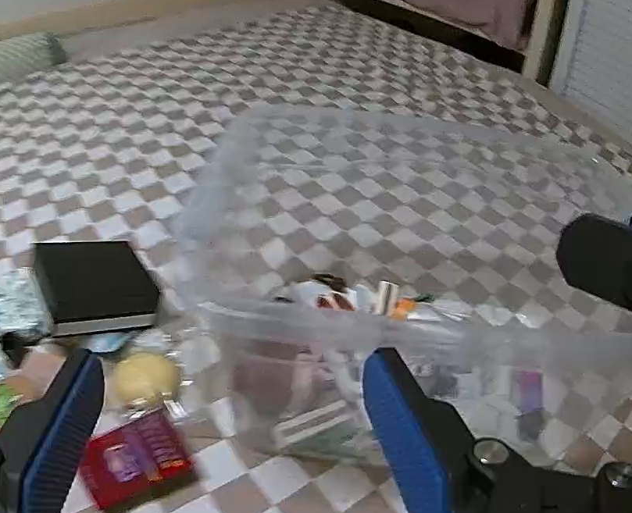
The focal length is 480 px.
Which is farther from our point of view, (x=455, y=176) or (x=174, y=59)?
(x=174, y=59)

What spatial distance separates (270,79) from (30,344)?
0.731 m

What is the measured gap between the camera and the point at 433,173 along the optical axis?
457 millimetres

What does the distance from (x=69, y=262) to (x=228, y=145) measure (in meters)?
0.206

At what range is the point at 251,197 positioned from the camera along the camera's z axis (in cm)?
40.0

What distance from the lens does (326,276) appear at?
1.760ft

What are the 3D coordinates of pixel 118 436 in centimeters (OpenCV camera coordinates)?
(-14.8, 14.3, 33.1)

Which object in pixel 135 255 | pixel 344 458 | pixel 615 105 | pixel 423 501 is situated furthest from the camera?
pixel 615 105

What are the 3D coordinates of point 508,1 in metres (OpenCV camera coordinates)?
(0.496, -0.597, 0.983)

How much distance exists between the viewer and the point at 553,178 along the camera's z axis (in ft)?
1.456

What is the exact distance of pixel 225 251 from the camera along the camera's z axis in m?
0.327

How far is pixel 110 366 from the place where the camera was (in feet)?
1.397

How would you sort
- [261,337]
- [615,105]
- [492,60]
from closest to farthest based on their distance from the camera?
[261,337]
[615,105]
[492,60]

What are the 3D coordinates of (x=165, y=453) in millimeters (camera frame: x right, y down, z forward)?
(-111, 154, 337)

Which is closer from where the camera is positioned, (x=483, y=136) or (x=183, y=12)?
(x=483, y=136)

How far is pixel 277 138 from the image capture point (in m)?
0.428

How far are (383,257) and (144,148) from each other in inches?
16.68

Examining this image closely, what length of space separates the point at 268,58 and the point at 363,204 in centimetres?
68.9

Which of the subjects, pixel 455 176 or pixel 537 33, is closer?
pixel 455 176

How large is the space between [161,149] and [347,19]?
0.848 metres

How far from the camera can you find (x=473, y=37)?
3.925 feet

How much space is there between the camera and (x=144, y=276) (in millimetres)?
468

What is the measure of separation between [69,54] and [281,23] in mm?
580
